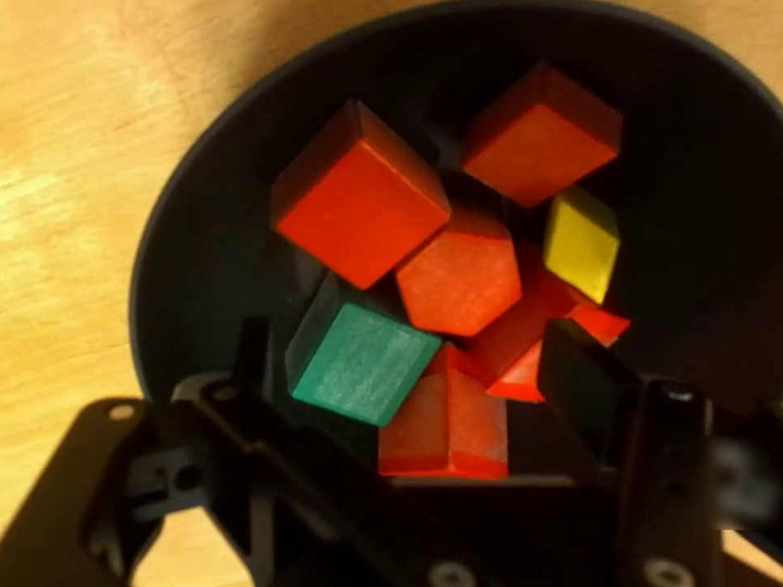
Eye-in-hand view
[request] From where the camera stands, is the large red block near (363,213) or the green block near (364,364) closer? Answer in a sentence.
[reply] Weighing the large red block near (363,213) against the green block near (364,364) for camera distance, the nearer is the large red block.
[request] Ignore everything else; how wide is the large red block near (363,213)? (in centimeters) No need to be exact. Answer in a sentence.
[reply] Side to side, the width of the large red block near (363,213) is about 4 cm.
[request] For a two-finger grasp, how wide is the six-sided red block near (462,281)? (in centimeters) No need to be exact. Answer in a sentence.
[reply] The true width of the six-sided red block near (462,281) is 4 cm.
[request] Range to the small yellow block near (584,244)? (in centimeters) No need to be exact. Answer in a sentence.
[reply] The small yellow block near (584,244) lies at roughly 18 cm from the camera.
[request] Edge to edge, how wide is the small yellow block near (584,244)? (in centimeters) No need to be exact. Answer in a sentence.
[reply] The real width of the small yellow block near (584,244) is roughly 2 cm.
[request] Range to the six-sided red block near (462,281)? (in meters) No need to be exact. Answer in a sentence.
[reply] From the lens, the six-sided red block near (462,281) is about 0.18 m away.
